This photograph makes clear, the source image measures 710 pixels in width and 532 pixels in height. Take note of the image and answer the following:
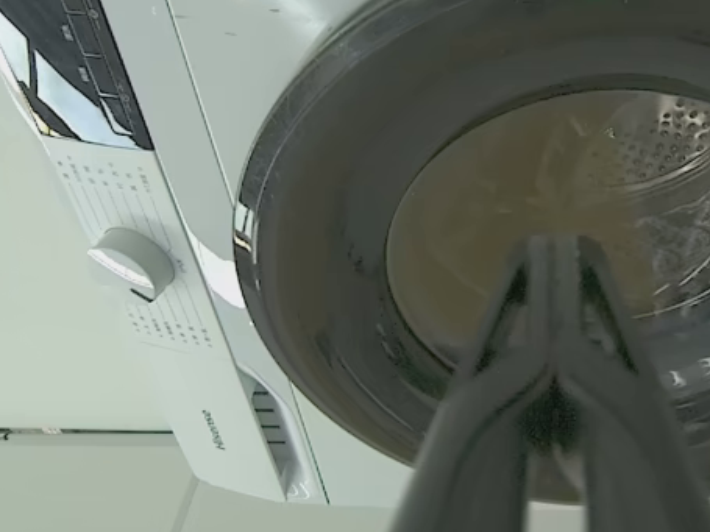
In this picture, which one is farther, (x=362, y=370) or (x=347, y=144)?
(x=362, y=370)

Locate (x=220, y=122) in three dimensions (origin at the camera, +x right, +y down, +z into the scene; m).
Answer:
(-0.079, -0.087, 0.492)

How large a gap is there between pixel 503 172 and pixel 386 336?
0.149 m

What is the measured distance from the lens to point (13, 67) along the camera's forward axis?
0.513 metres

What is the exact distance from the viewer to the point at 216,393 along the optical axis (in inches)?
27.09

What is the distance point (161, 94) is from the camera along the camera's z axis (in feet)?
1.611

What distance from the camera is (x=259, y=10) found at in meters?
0.431

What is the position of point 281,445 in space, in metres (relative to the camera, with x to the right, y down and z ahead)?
(-0.061, 0.156, 0.717)

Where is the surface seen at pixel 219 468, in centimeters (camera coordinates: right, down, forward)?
(-12.0, 18.5, 76.9)

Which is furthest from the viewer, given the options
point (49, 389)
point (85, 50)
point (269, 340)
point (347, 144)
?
point (49, 389)

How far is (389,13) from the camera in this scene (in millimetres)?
363

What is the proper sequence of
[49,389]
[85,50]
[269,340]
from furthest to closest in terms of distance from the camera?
[49,389], [269,340], [85,50]

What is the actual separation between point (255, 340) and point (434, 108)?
0.918ft

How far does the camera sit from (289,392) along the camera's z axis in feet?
2.171

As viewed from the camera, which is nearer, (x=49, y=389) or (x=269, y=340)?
(x=269, y=340)

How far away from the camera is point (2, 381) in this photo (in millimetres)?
1933

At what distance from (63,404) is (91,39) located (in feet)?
5.306

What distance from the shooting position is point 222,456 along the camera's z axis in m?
0.757

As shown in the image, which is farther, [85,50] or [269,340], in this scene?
[269,340]

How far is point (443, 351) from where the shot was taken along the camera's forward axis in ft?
1.944

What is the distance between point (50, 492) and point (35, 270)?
54.3 cm

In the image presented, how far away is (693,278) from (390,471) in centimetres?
31.3

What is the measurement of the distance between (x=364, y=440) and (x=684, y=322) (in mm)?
273
